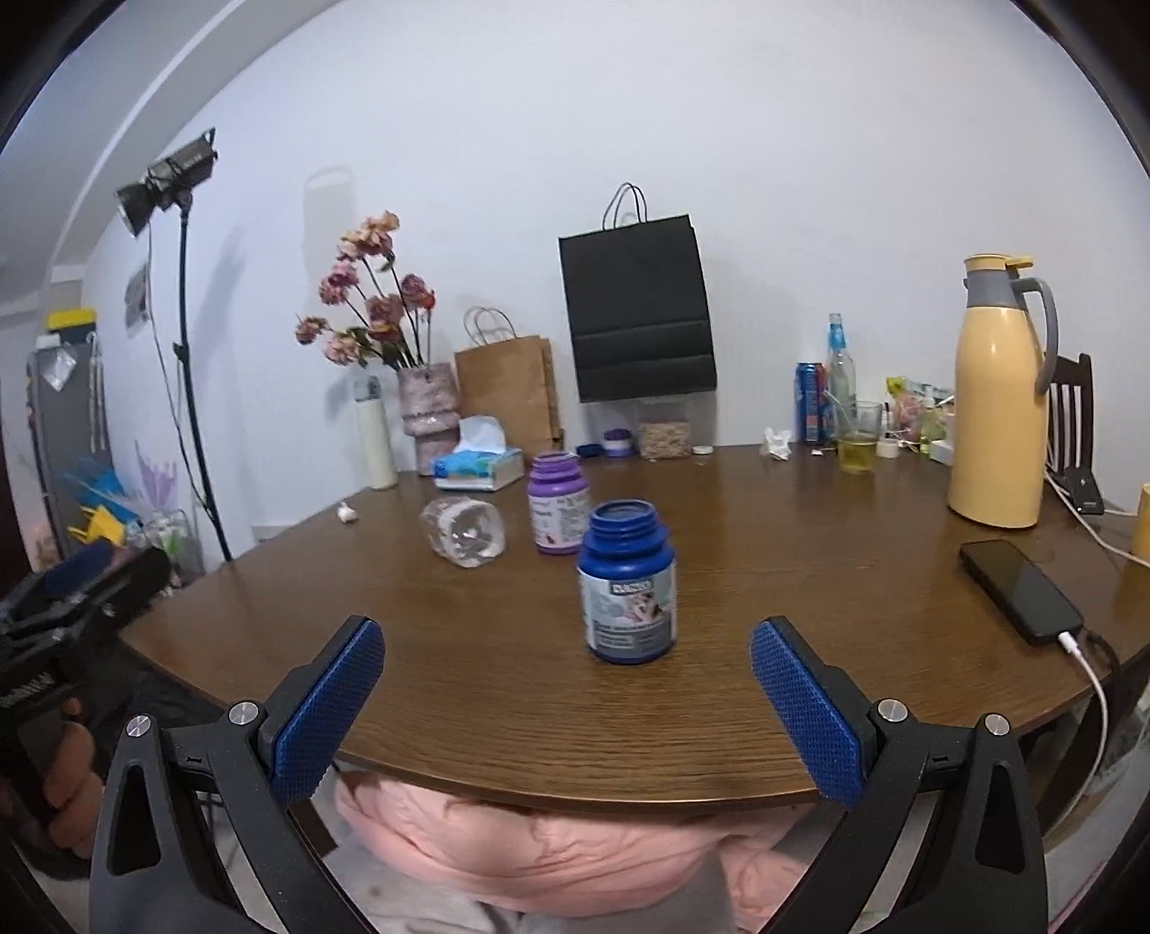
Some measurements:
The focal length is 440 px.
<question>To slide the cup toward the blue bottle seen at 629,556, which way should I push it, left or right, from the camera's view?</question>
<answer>left</answer>
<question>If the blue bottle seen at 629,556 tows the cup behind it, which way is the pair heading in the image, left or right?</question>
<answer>left</answer>
